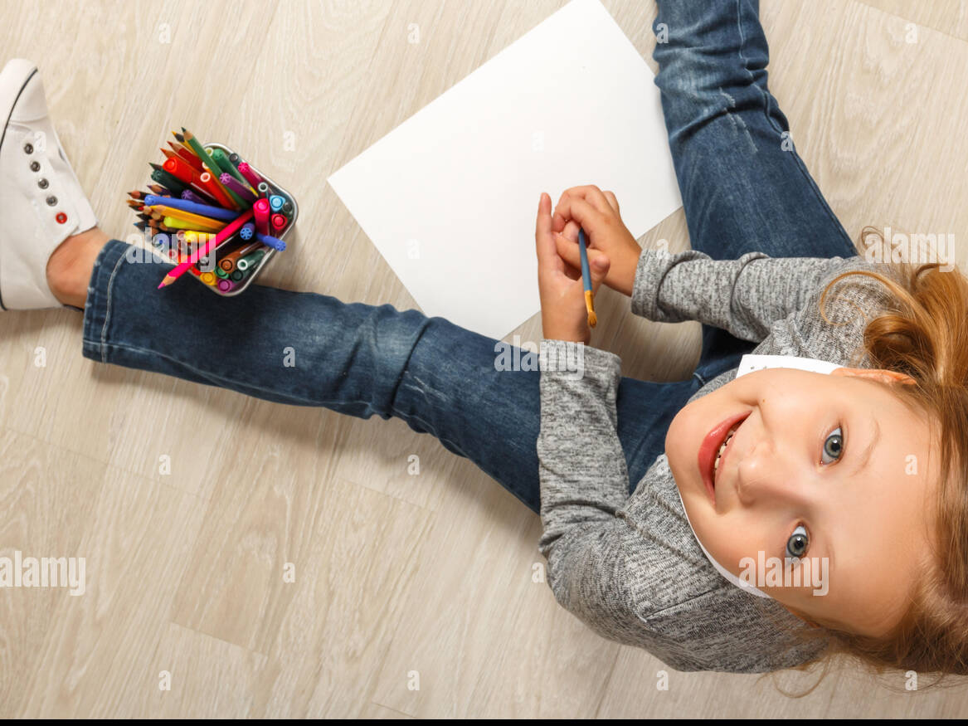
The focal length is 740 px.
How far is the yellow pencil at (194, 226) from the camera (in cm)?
54.9
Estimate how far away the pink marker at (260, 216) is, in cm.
57.7
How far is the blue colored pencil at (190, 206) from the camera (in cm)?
55.3
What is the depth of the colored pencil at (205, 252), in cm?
55.5
